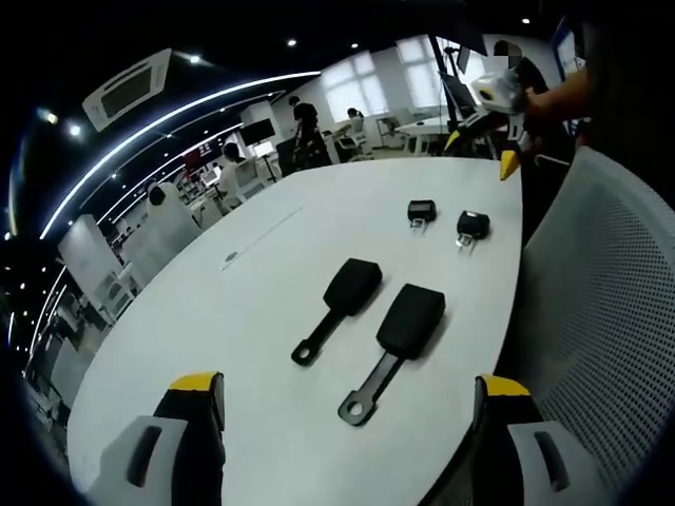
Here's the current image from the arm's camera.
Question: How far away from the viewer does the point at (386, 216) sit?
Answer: The camera is 44 centimeters from the point at (386, 216).

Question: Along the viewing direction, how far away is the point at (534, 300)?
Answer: I'd say 19 centimeters.

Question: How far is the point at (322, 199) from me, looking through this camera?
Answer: 65 centimeters or so.

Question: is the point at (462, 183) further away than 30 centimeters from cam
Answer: yes

